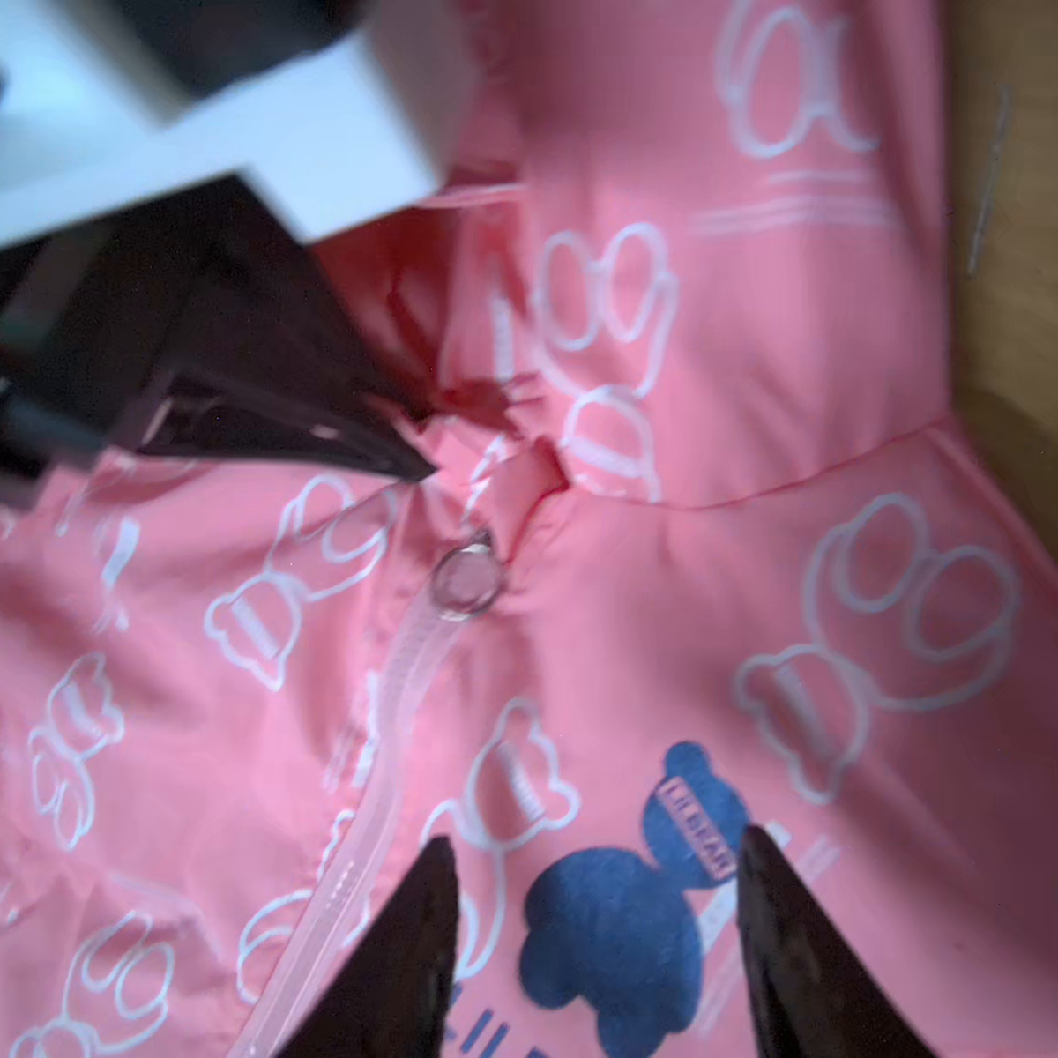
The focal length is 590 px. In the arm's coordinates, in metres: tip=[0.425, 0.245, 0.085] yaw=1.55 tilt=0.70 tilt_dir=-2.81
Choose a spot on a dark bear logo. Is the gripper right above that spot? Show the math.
Dark bear logo: at (631, 914)
Where the gripper would land: (644, 782)
Gap right in the image ≈ -0.003 m
Gap up in the image ≈ -0.029 m
Image right, in the arm's axes = (cos(yaw), sin(yaw)) = (cos(1.55), sin(1.55)) = (0.021, 1.000)
Image up, in the arm's axes = (-sin(yaw), cos(yaw)) = (-1.000, 0.021)
Move = gap right · image right + gap up · image up = -0.003 · (0.021, 1.000) + (-0.029) · (-1.000, 0.021) = (0.029, -0.004) m
Goal = tip + move = (0.425, 0.245) + (0.029, -0.004) = (0.454, 0.241) m
Distance to move = √(0.029² + (-0.004)²) = 0.029 m
Lined up (within 0.02 m)? 0.029 ≥ 0.02, so no
